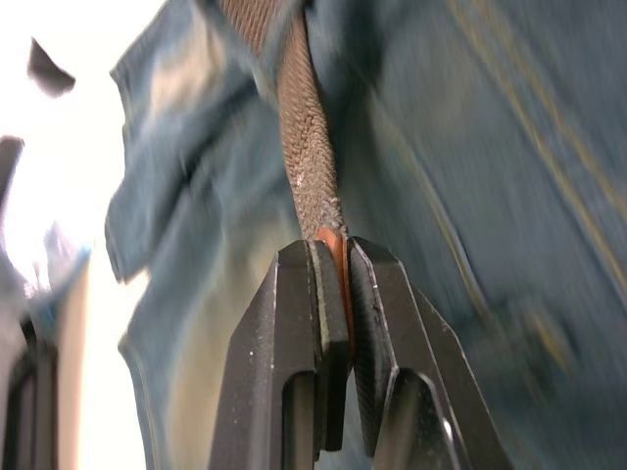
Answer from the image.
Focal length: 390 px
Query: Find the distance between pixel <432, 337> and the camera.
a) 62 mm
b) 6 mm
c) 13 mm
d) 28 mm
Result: a
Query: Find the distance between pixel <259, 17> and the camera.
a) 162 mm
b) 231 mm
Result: a
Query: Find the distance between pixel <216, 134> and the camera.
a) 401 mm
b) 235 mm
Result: b
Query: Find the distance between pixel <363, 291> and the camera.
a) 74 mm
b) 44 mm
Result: a
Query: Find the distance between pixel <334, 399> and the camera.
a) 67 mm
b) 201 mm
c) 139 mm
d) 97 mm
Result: a
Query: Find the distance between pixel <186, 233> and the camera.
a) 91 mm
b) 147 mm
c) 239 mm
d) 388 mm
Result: c
